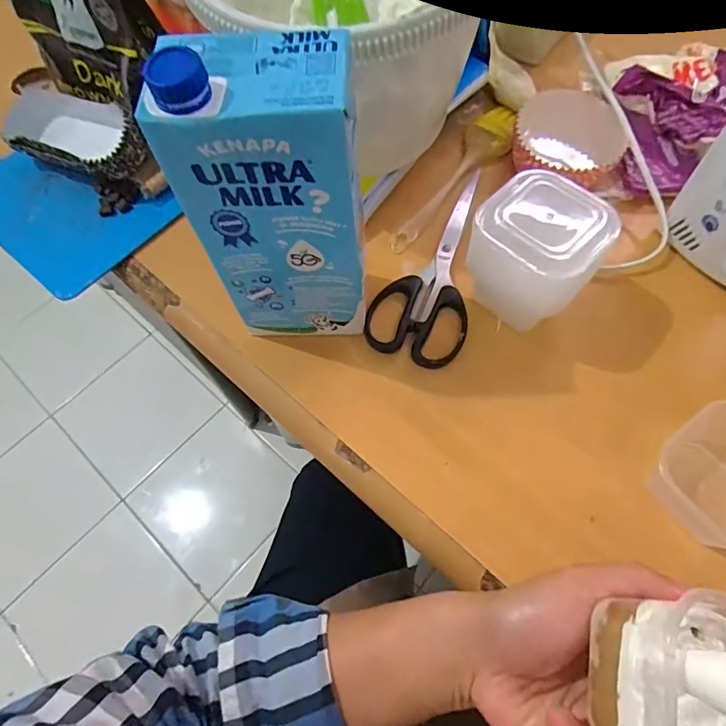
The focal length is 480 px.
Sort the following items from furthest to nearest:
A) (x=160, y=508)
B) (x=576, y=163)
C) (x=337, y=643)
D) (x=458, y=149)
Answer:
(x=160, y=508)
(x=458, y=149)
(x=576, y=163)
(x=337, y=643)

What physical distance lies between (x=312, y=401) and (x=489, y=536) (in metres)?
0.152

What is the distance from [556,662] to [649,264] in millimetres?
318

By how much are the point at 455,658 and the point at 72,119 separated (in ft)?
1.948

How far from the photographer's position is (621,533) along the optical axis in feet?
1.009

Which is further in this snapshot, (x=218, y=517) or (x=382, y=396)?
(x=218, y=517)

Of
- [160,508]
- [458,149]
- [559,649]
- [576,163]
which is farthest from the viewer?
[160,508]

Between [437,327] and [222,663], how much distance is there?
10.26 inches

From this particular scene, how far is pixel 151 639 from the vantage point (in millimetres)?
294

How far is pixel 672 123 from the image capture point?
0.432m

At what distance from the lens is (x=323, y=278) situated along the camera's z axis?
31.0 cm

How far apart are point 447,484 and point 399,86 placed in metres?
0.259

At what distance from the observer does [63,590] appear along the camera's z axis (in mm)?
1014

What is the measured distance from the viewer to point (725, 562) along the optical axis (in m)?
0.298

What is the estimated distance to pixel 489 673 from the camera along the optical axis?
0.230m

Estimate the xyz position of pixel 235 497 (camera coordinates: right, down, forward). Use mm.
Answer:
(-321, 337, 1210)

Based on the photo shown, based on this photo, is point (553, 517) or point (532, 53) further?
point (532, 53)

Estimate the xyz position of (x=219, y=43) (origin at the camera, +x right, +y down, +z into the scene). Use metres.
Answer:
(-0.068, -0.152, 0.228)

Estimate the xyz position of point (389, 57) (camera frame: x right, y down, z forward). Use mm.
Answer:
(15, -174, 275)

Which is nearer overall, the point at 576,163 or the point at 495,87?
the point at 576,163

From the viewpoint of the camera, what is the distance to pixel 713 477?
322mm

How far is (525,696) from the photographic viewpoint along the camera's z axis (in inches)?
8.80

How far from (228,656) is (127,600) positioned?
0.999m
